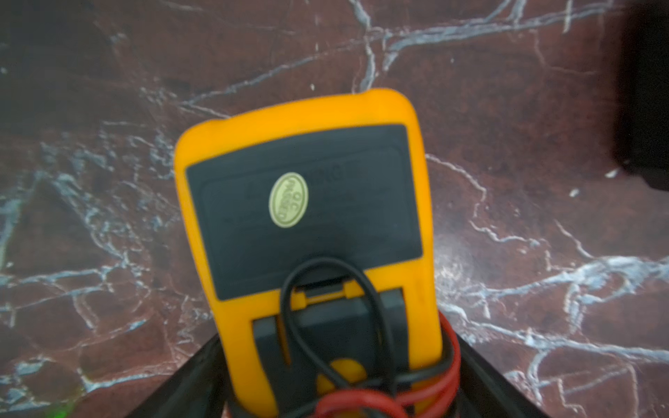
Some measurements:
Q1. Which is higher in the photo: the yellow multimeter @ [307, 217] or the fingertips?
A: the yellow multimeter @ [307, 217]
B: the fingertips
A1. A

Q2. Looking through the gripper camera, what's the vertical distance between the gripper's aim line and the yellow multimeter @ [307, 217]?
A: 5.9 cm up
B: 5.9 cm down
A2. A

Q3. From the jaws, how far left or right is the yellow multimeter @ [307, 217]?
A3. 0.7 cm to the left

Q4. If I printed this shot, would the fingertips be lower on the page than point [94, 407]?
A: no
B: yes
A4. A

